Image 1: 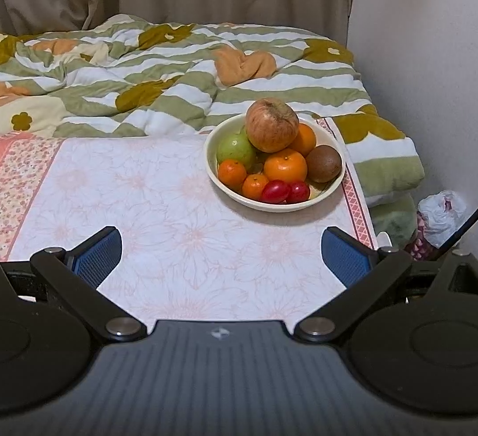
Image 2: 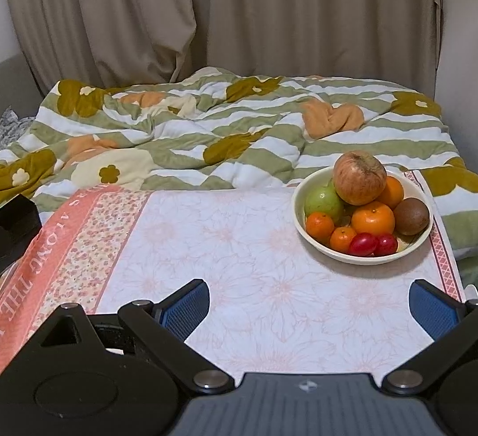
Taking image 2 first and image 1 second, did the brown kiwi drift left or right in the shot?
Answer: left
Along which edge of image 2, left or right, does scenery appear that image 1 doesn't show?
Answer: left
